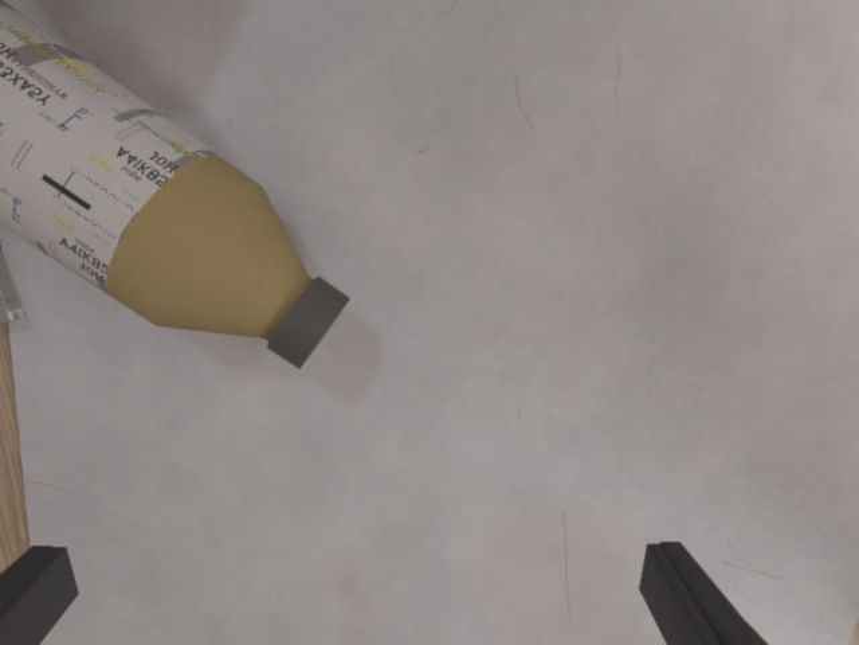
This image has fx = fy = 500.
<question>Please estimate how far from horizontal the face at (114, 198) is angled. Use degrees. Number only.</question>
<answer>17</answer>
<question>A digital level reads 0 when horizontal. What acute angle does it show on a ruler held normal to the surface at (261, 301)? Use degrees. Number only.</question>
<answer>61</answer>
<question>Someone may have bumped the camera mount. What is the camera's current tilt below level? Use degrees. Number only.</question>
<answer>75</answer>
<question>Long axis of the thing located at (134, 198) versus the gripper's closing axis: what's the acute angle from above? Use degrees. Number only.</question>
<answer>36</answer>
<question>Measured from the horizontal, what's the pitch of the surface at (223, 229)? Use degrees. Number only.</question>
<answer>47</answer>
